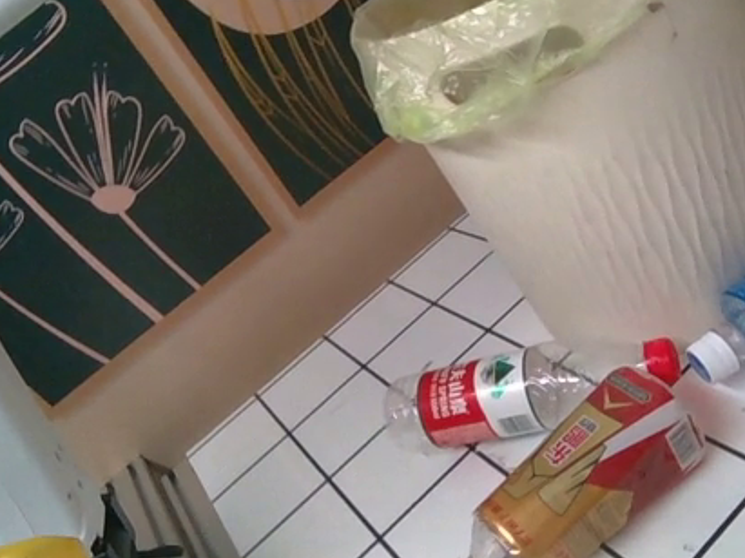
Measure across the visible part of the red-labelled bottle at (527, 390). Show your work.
Physical size ≈ 22.5 cm
Opposite edges: (387, 423), (679, 356)
Size in the image = sqrt((679 - 387)^2 + (423 - 356)^2) = 300 px
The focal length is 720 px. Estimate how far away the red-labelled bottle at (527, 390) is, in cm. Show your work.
Depth = focal length * physical size / size in the image = 720 * 22.5 / 300 = 54.0 cm
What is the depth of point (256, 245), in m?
0.84
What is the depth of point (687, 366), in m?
0.52
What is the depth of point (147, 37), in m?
0.72
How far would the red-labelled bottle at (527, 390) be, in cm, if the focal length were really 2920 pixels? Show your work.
Depth = focal length * physical size / size in the image = 2920 * 22.5 / 300 = 219.0 cm
